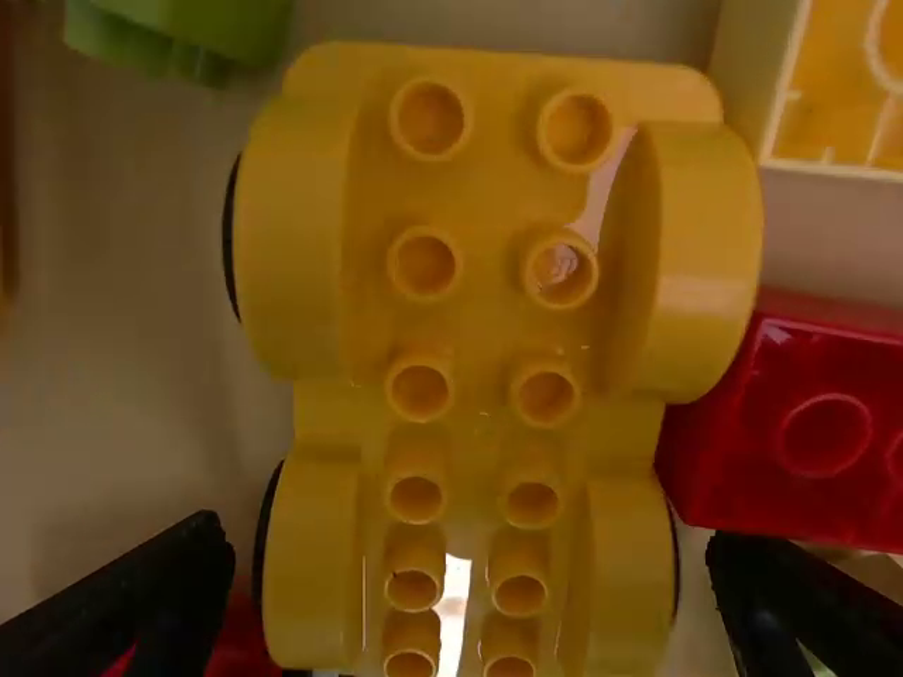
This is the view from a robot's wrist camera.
Input: For a robot that picked up the red block at (788, 452), which way would it carry it to reach the brighter yellow block at (484, 366), left or right in the frame?
Output: Left.
Input: which vertical way in the frame should the gripper move to stay clear of the red block at (788, 452)?
Output: Down.
Input: Up or down: which image direction moves the gripper away from the brighter yellow block at (484, 366)?
Output: Down.
